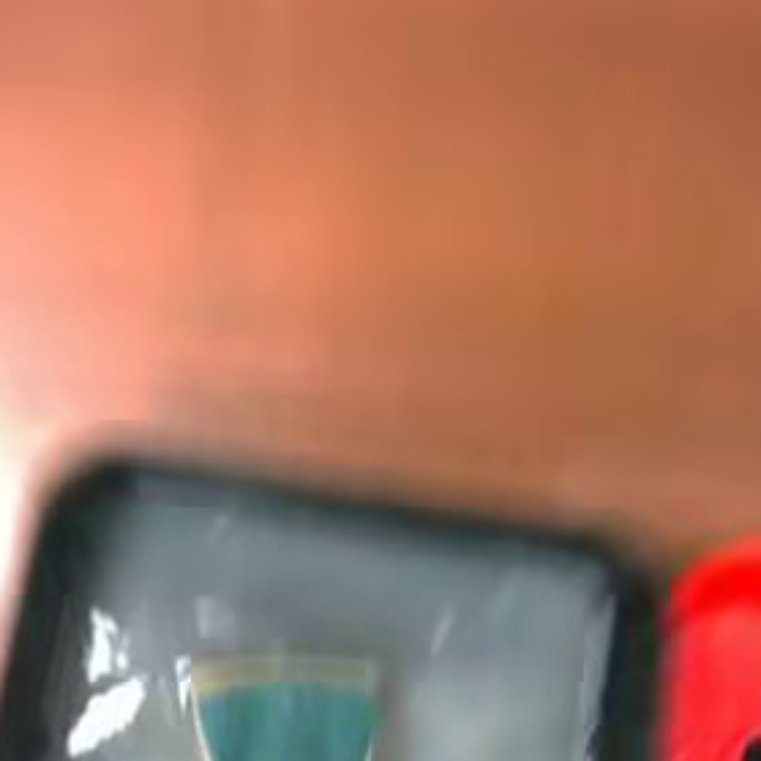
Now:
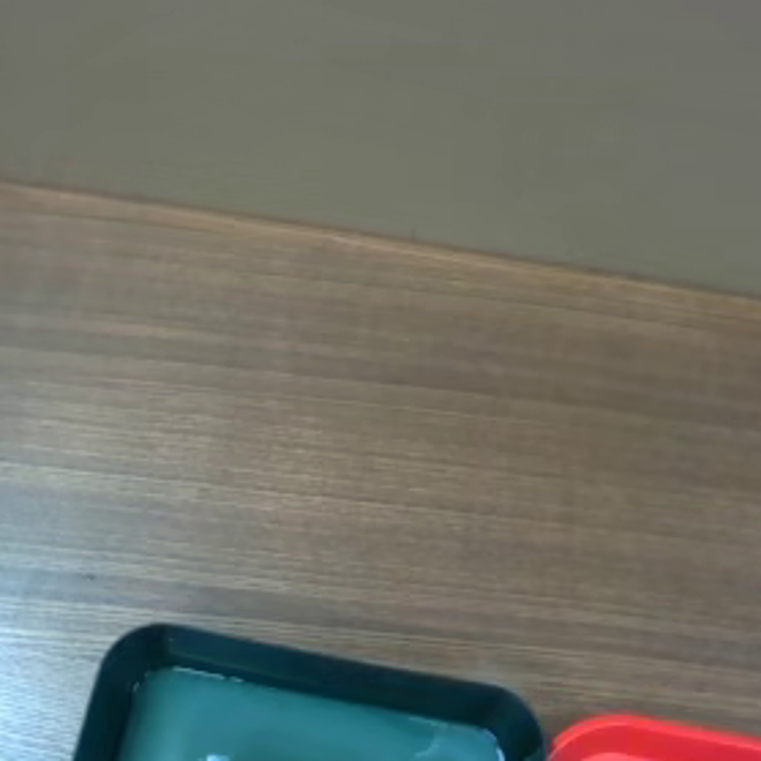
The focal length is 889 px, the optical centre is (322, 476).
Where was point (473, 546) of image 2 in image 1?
[559, 302]
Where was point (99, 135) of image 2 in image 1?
out of view
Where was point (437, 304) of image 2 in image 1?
out of view
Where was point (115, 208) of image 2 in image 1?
out of view
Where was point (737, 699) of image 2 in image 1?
out of view
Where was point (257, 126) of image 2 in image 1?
out of view
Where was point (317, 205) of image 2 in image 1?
out of view
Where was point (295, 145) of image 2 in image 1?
out of view
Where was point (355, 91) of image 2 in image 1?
out of view
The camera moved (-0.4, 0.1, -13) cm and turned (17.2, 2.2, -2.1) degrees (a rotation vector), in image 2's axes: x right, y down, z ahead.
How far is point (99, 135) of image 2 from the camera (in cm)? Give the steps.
In image 1: out of view, so can't triangulate
Depth ≈ 51.4 cm
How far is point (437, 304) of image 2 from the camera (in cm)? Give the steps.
In image 1: out of view, so can't triangulate
Depth ≈ 51.7 cm
